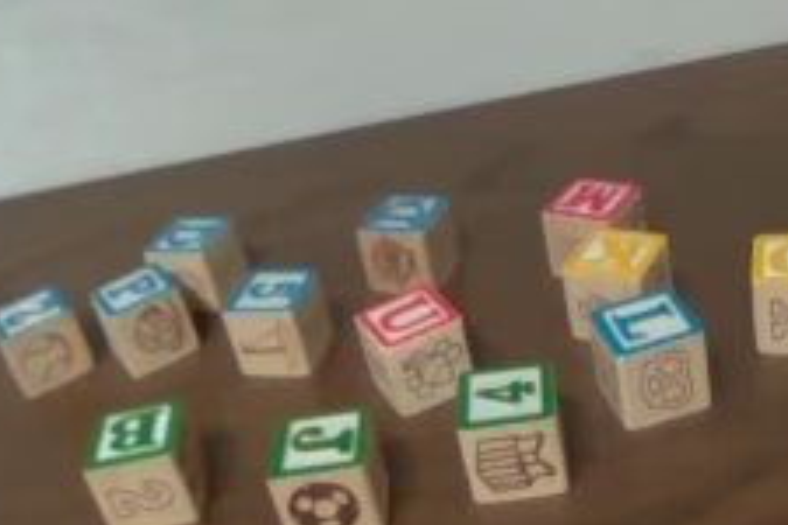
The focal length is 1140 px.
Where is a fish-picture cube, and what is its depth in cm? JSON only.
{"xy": [649, 344], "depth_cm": 35.7}
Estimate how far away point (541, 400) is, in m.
0.344
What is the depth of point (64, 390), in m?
0.456
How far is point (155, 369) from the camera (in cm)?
45.4
